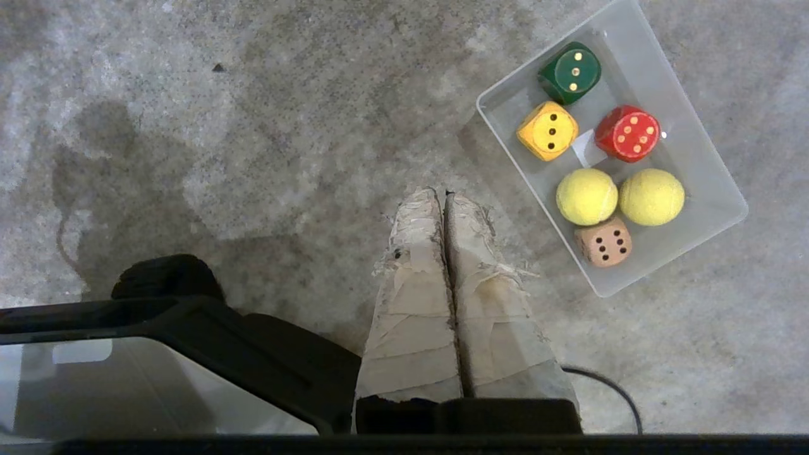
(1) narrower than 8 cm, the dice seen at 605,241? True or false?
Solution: True
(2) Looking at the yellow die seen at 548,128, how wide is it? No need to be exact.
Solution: 6 cm
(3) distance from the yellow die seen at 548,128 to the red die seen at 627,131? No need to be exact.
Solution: 9 cm
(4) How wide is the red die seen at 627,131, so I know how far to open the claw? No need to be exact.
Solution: 6 cm
